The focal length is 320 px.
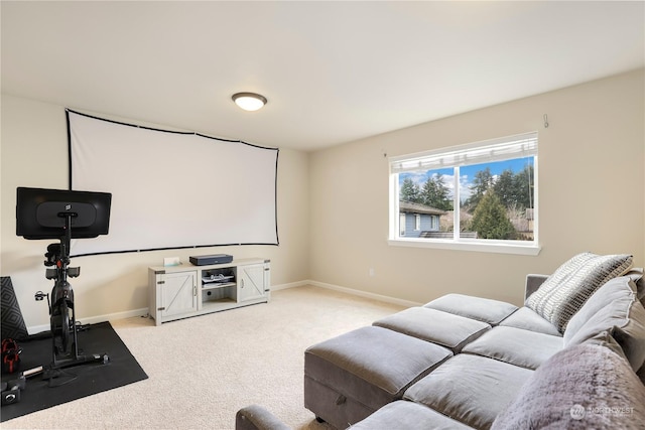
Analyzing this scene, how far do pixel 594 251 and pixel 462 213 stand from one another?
132 cm

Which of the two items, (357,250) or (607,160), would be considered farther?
(357,250)

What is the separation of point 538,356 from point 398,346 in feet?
2.23

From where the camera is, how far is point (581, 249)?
9.57 ft

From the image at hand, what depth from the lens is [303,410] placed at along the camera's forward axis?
199 cm

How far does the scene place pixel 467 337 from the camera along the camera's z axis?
1.94m

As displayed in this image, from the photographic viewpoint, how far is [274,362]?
8.67 feet

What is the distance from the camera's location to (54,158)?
133 inches

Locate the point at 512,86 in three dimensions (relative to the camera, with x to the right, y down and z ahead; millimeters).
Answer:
(1757, -1193, 2922)

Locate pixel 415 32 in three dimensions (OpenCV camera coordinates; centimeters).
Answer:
(62, -121, 210)

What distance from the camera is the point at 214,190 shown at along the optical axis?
14.8 ft

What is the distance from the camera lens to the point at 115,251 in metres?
3.70

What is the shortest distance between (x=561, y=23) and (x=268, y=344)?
3331 millimetres

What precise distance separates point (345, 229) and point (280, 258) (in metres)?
1.21

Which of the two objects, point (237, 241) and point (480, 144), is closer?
point (480, 144)

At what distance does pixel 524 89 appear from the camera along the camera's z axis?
2994 millimetres

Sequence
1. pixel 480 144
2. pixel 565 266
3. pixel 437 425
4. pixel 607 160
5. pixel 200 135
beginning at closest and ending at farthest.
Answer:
pixel 437 425
pixel 565 266
pixel 607 160
pixel 480 144
pixel 200 135

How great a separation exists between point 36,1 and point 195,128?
8.09 feet

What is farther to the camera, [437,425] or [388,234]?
[388,234]

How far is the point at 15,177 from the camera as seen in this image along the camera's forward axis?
318 centimetres

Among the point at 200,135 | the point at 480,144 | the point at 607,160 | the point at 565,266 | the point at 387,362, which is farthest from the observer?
the point at 200,135

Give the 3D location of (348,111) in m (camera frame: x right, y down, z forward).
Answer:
(0.29, -1.18, 3.59)

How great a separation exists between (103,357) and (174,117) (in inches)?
104
